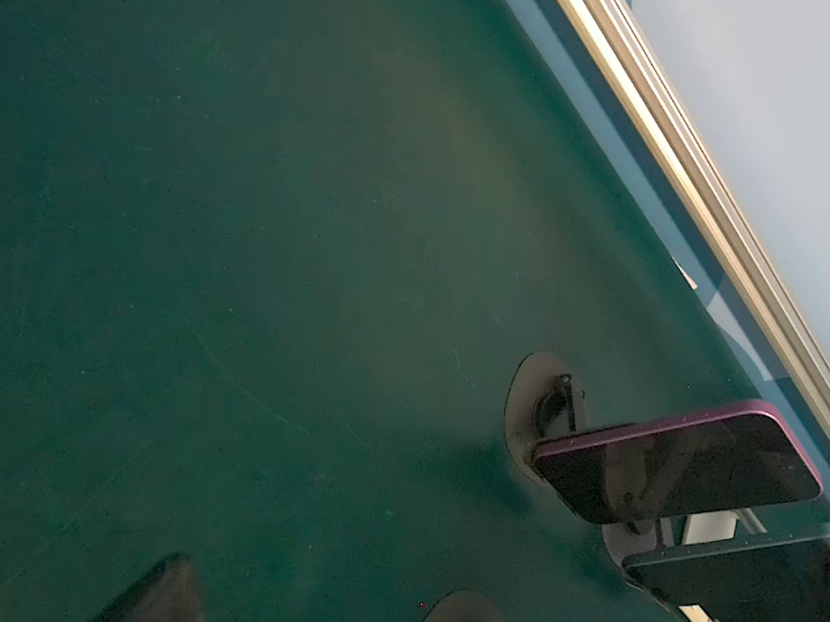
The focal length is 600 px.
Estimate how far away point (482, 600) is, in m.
0.343
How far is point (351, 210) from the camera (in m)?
0.338
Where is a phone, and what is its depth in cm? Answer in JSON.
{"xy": [708, 460], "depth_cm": 30.5}
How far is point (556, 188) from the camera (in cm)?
47.5
